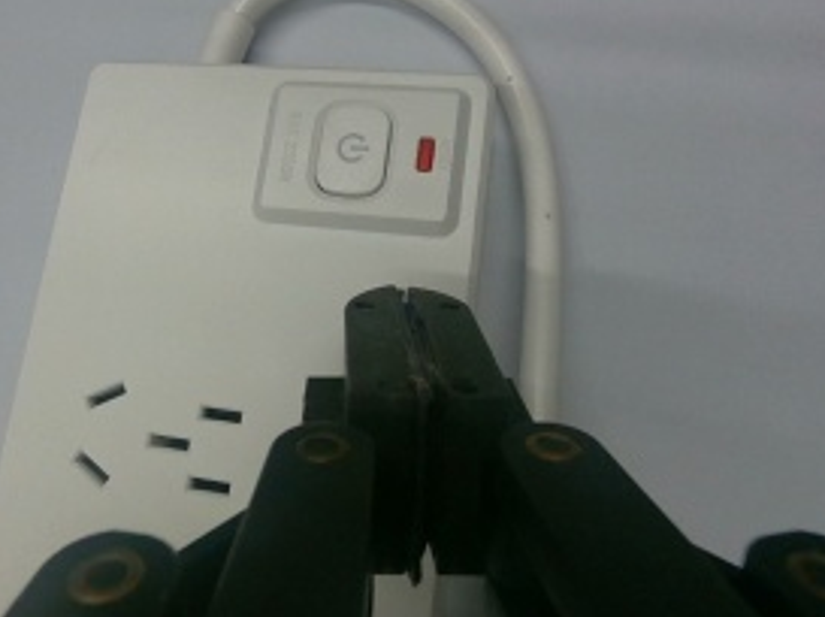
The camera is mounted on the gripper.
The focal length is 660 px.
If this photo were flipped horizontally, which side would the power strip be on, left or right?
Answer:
Right.
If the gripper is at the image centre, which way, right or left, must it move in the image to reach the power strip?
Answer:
Left.
